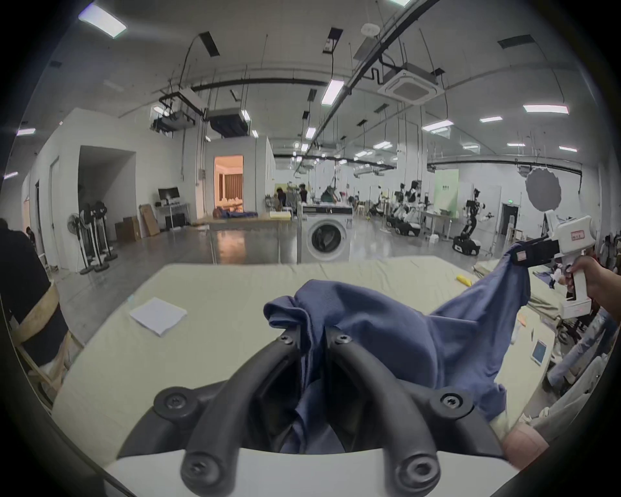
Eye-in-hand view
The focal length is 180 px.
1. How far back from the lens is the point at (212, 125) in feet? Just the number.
13.9
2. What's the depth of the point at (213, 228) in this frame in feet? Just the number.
5.6
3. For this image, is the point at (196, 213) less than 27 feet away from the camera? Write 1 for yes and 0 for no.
1
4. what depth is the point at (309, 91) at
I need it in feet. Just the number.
18.0
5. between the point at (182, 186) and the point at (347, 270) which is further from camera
point at (182, 186)
